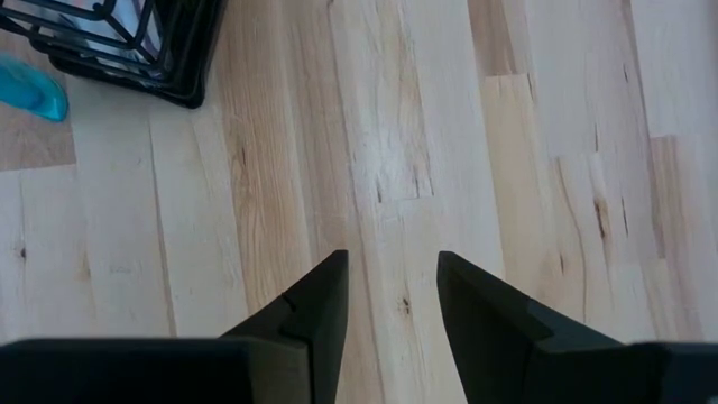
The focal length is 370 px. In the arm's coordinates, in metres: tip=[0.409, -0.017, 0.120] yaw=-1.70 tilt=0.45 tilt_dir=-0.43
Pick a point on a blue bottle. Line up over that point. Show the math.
Blue bottle: at (30, 91)
Where the gripper would land: (346, 245)
Gap right in the picture ≈ -0.173 m
Gap up in the picture ≈ 0.083 m
Picture right, in the arm's axes = (cos(yaw), sin(yaw)) = (cos(-1.70), sin(-1.70)) = (-0.129, -0.992)
Picture up, in the arm's axes = (-sin(yaw), cos(yaw)) = (0.992, -0.129)
Move = gap right · picture right + gap up · picture up = -0.173 · (-0.129, -0.992) + 0.083 · (0.992, -0.129) = (0.105, 0.161) m
Goal = tip + move = (0.409, -0.017) + (0.105, 0.161) = (0.514, 0.144) m
Distance to move = √(0.105² + 0.161²) = 0.192 m
Lined up to begin with (within 0.02 m)? 0.192 ≥ 0.02, so no
